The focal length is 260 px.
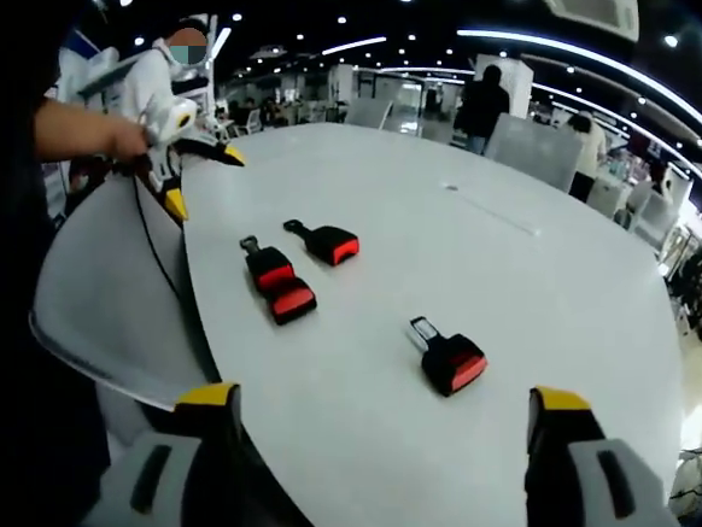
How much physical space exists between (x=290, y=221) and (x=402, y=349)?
302 millimetres

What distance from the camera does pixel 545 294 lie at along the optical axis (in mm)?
297

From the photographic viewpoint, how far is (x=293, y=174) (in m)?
0.670

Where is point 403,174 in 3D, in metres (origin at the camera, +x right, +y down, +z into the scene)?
(0.141, -0.249, 0.668)

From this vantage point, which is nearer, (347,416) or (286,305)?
(347,416)

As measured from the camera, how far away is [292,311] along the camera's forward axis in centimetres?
26.1

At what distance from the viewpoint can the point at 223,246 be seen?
394 millimetres

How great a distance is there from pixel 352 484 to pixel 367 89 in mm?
6263

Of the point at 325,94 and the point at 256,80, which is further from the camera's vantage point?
the point at 325,94

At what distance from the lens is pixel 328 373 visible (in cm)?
22.3

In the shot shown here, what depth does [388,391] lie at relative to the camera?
0.679 feet

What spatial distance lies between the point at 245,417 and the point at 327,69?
23.278ft

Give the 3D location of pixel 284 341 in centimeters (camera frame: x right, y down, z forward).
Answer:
(-7.1, 8.0, 25.1)

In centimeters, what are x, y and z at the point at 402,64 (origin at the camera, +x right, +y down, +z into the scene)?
(113.3, -500.7, 486.8)

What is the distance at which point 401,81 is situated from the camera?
14.446 feet

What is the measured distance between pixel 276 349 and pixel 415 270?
0.206m

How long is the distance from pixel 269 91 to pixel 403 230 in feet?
21.570

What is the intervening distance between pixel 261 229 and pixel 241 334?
22.5cm

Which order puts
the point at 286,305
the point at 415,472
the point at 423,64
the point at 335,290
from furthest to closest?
1. the point at 423,64
2. the point at 335,290
3. the point at 286,305
4. the point at 415,472

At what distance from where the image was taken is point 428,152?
3.020ft

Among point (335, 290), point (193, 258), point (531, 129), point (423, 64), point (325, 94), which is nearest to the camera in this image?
point (335, 290)

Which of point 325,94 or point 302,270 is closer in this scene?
point 302,270

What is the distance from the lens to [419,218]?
458 mm
